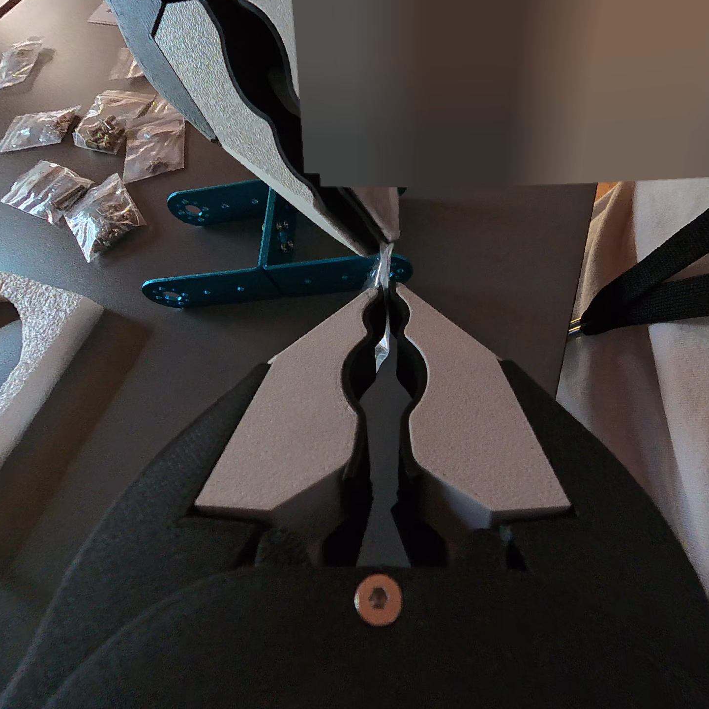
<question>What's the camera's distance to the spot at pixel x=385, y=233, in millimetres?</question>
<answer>~124 millimetres</answer>
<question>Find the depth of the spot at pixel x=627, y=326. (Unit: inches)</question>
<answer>~6.5 inches</answer>
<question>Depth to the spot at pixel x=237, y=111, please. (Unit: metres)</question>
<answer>~0.125 metres</answer>
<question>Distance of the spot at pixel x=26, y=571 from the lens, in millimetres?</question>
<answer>~179 millimetres</answer>
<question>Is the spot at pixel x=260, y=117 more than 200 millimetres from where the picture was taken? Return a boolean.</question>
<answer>False</answer>
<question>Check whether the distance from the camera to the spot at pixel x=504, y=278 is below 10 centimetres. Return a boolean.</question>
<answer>False</answer>
